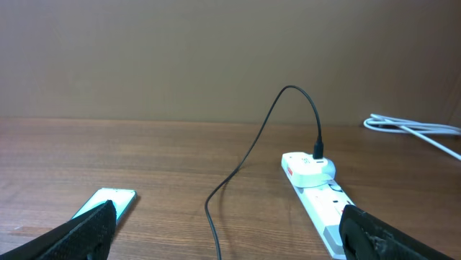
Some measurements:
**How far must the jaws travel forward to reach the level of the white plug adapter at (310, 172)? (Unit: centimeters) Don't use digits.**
Twenty-two centimetres.

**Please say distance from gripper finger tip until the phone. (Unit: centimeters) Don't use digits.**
Thirty-two centimetres.

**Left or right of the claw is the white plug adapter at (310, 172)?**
Right.

